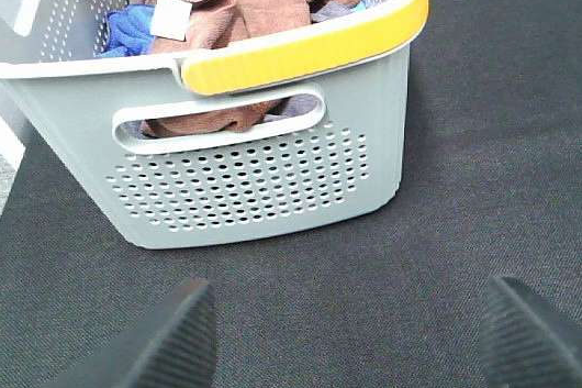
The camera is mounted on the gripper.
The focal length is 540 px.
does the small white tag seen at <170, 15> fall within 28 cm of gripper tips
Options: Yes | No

No

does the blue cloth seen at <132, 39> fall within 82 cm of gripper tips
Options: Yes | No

Yes

